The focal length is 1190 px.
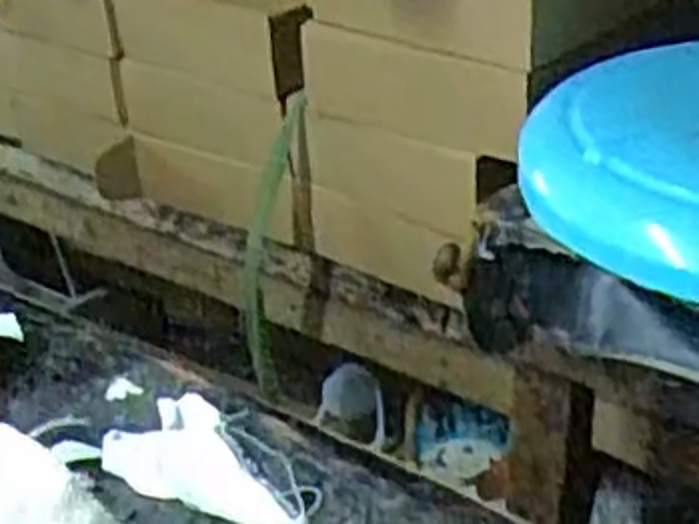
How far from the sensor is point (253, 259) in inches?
43.66

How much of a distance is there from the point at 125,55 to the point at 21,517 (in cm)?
92.9

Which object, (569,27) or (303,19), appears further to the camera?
(303,19)

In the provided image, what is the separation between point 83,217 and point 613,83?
28.65 inches

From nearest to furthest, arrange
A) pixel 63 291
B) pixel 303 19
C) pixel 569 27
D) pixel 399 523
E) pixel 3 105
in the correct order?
pixel 399 523 < pixel 569 27 < pixel 303 19 < pixel 3 105 < pixel 63 291

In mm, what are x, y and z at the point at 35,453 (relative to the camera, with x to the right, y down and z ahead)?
(-59, 36, 226)

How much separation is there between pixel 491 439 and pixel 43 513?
0.91 metres

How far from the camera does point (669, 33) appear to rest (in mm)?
857

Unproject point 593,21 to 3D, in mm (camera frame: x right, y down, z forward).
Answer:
(170, -167, 827)

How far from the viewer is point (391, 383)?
3.801 ft

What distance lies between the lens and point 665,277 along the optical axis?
61.6 cm

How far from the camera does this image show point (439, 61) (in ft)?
2.82

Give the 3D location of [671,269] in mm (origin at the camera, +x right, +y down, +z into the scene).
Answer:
(166, 4, 614)

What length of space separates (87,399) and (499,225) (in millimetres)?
343

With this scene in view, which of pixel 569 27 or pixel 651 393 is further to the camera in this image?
pixel 569 27

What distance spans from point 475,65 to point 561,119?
0.500 feet

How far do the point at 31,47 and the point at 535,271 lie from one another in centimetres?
75.9

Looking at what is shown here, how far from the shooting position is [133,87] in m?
1.11

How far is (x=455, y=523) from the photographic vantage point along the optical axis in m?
0.34

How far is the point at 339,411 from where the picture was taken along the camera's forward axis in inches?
46.81

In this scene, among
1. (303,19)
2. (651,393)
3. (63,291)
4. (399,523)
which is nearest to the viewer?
(399,523)

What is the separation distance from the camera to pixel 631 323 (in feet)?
2.07

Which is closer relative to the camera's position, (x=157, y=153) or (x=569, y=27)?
(x=569, y=27)
